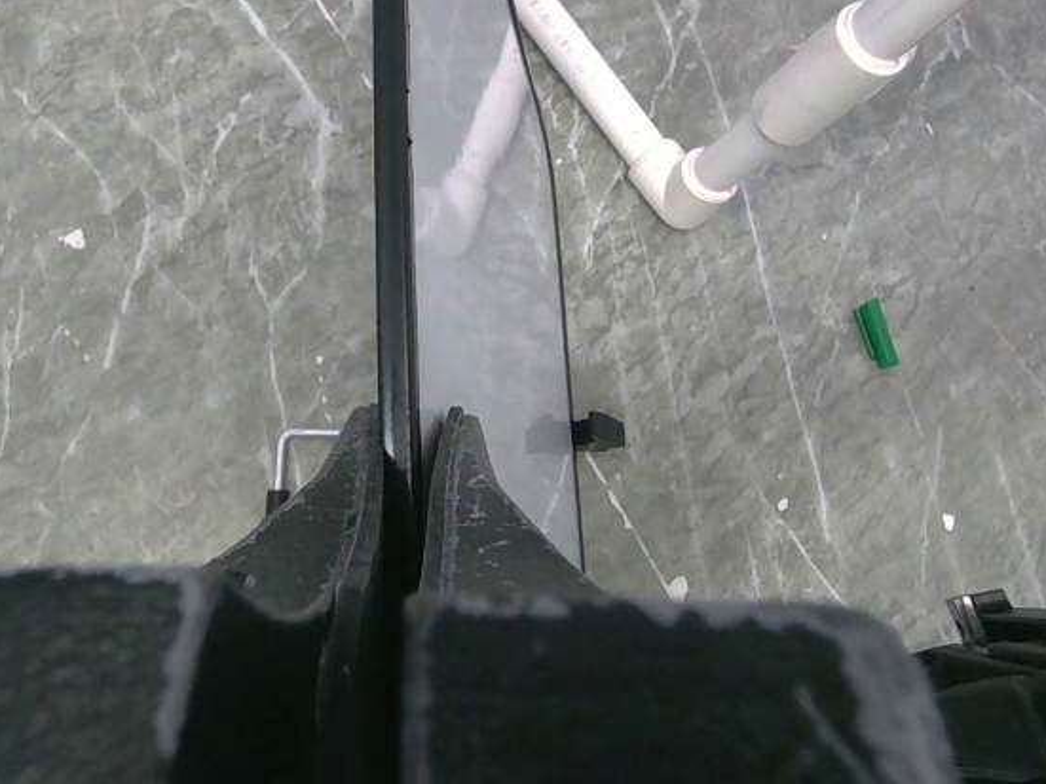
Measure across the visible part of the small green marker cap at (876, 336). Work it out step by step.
Physical span ≈ 4.0 cm
Edge pixels: (865, 303), (887, 367)
Span in pixels = sqrt((887 - 865)^2 + (367 - 303)^2) = 68 px
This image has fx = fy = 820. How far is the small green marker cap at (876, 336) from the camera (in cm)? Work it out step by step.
Depth = focal length * physical span / span in pixels = 820 * 4.0 / 68 = 48.2 cm
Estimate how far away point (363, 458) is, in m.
0.113
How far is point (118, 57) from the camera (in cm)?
44.3
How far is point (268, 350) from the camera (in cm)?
41.5
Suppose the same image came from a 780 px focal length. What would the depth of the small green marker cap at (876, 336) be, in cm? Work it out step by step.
Depth = focal length * physical span / span in pixels = 780 * 4.0 / 68 = 45.9 cm
